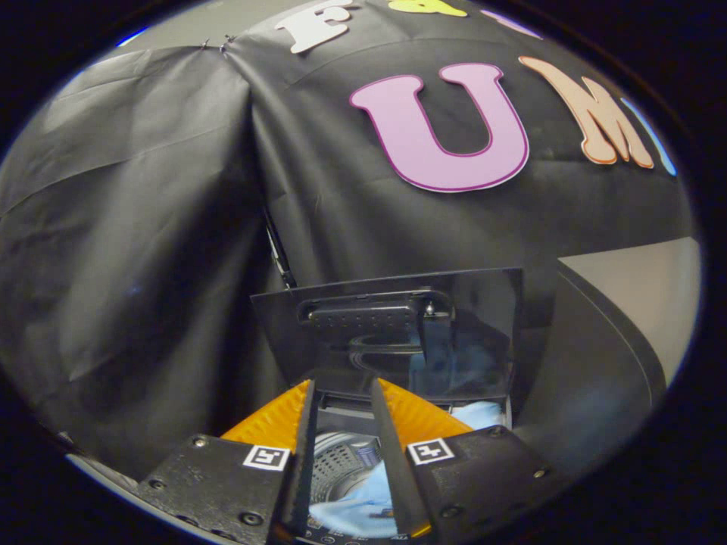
The vector from the point at (528, 167) to the washing machine lid at (384, 332) has a length of 40 cm.
Judging by eye, the washing machine lid at (384, 332) is 25 cm from the camera.
The point at (363, 123) is at a depth of 40 cm.
In this image, the depth of the point at (420, 208) is roughly 43 cm.
When the point at (496, 220) and the point at (291, 185) are compared by distance to the camera, the closer is the point at (496, 220).
